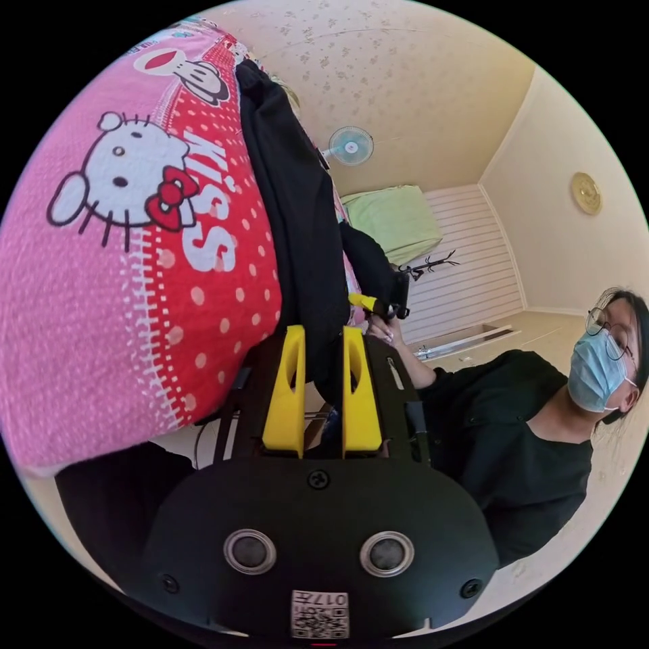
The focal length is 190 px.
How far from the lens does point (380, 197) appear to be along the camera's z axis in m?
2.173

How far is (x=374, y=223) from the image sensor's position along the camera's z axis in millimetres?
2233

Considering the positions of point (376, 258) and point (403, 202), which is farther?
point (403, 202)

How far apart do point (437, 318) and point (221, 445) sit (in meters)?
3.000

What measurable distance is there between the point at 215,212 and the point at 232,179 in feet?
0.165

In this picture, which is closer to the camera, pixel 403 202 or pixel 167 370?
pixel 167 370

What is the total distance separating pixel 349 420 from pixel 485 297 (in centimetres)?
323.7

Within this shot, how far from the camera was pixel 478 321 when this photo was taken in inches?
91.43

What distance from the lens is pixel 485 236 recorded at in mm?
2084

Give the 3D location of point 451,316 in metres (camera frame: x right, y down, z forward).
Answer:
(1.836, -0.247, 2.460)

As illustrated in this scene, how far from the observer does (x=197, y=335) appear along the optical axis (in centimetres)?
8.2

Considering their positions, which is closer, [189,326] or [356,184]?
[189,326]

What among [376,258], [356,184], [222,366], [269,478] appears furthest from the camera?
[356,184]

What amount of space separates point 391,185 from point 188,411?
3094 mm

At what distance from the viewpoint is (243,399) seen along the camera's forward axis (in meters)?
0.075

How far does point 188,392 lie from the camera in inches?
3.03

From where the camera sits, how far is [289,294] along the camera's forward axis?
173mm

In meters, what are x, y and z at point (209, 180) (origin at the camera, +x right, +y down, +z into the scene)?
(-0.079, -0.102, 0.087)

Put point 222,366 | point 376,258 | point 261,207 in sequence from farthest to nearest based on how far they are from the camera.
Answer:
1. point 376,258
2. point 261,207
3. point 222,366

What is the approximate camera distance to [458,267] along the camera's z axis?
90.90 inches

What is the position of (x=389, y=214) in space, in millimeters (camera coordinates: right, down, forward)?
(821, -1592, 2188)

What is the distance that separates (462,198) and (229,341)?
3643 millimetres

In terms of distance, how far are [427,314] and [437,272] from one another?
2.054 ft
